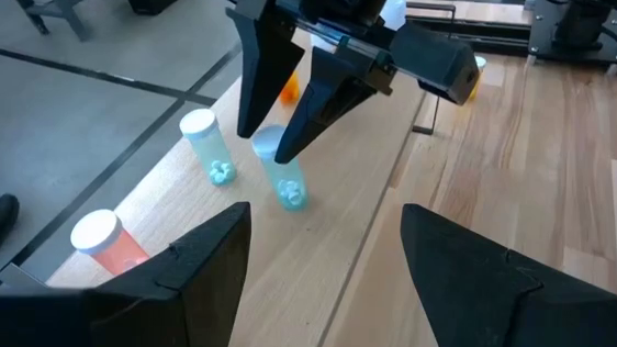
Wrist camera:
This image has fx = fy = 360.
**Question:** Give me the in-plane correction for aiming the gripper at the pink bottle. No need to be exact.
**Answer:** 12 cm to the left and 5 cm down.

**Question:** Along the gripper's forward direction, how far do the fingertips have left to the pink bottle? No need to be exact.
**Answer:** Around 7 cm.

